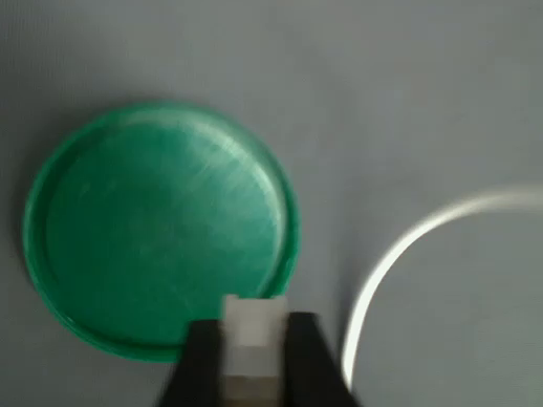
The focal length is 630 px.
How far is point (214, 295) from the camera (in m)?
0.213
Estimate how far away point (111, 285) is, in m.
0.209
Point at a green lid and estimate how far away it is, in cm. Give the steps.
Position in the image: (157, 229)
Edge pixels: (43, 297), (271, 154)
Apparent span = √((271 − 43)² + (297 − 154)²) = 269 px
Physical span ≈ 8.6 cm
Distance from the camera = focal length × physical span / apparent span = 630 × 8.6 / 269 = 20.1 cm
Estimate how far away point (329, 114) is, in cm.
20.4
